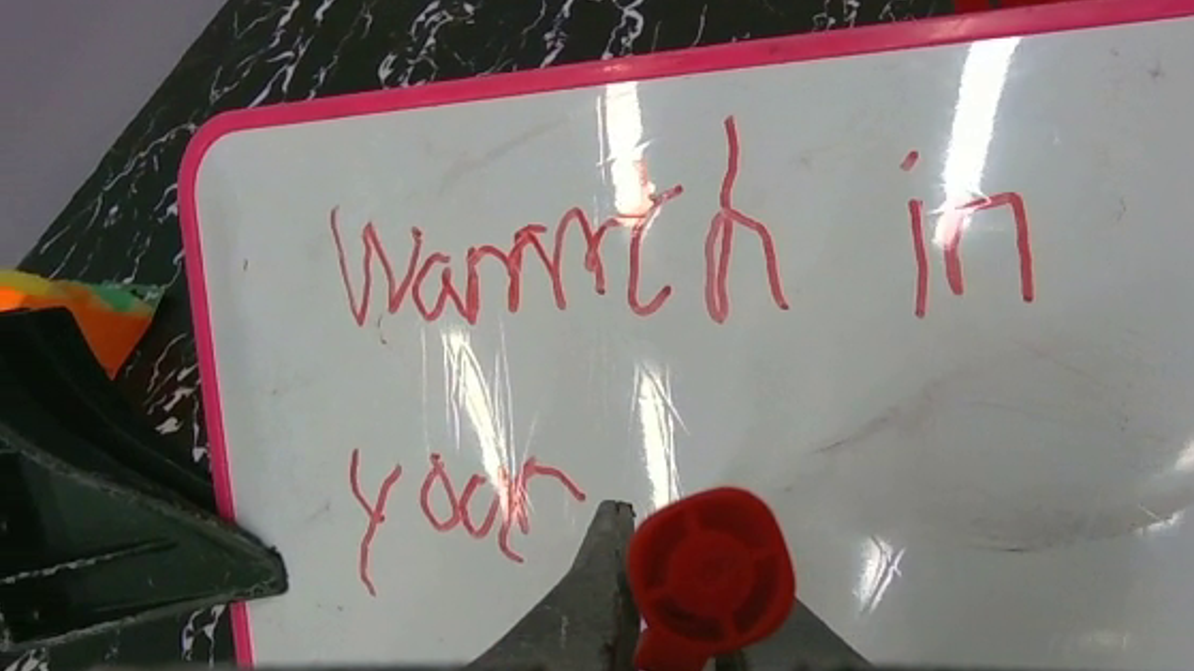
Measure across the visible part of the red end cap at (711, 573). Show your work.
Actual size ≈ 1.5 cm
Edges: (643, 617), (780, 530)
Apparent size = sqrt((780 - 643)^2 + (617 - 530)^2) = 162 px
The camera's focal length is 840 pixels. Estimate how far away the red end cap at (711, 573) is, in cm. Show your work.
Depth = focal length * actual size / apparent size = 840 * 1.5 / 162 = 7.8 cm
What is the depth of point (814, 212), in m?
0.203
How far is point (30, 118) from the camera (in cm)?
60.0
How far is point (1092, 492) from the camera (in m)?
0.191
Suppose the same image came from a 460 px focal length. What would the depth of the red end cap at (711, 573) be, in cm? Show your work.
Depth = focal length * actual size / apparent size = 460 * 1.5 / 162 = 4.3 cm
